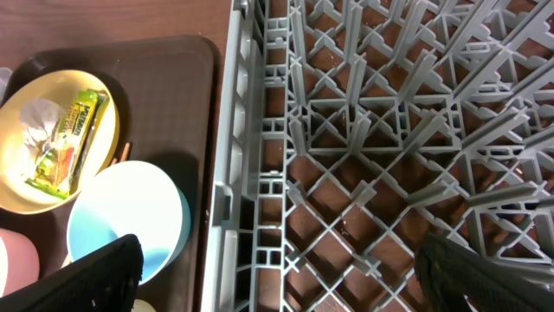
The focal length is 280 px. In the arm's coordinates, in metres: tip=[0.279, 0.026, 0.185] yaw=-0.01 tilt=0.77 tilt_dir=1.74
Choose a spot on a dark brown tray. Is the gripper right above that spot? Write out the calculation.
Dark brown tray: at (154, 73)
Where the gripper would land: (307, 252)
Offset right in the image ≈ -0.192 m
Offset up in the image ≈ 0.219 m
Image right, in the arm's axes = (cos(yaw), sin(yaw)) = (cos(-0.01), sin(-0.01)) = (1.000, -0.010)
Image up, in the arm's axes = (-sin(yaw), cos(yaw)) = (0.010, 1.000)
Move = offset right · image right + offset up · image up = -0.192 · (1.000, -0.010) + 0.219 · (0.010, 1.000) = (-0.190, 0.221) m
Goal = tip + move = (0.279, 0.026) + (-0.190, 0.221) = (0.089, 0.247) m
Length of the move = √((-0.190)² + 0.221²) = 0.291 m
Lined up (within 0.02 m)? 0.291 ≥ 0.02, so no
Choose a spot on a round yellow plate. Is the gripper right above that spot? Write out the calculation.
Round yellow plate: at (56, 87)
Where the gripper would land: (307, 252)
Offset right in the image ≈ -0.322 m
Offset up in the image ≈ 0.201 m
Image right, in the arm's axes = (cos(yaw), sin(yaw)) = (cos(-0.01), sin(-0.01)) = (1.000, -0.010)
Image up, in the arm's axes = (-sin(yaw), cos(yaw)) = (0.010, 1.000)
Move = offset right · image right + offset up · image up = -0.322 · (1.000, -0.010) + 0.201 · (0.010, 1.000) = (-0.320, 0.204) m
Goal = tip + move = (0.279, 0.026) + (-0.320, 0.204) = (-0.041, 0.230) m
Length of the move = √((-0.320)² + 0.204²) = 0.379 m
Lined up (within 0.02 m)? 0.379 ≥ 0.02, so no
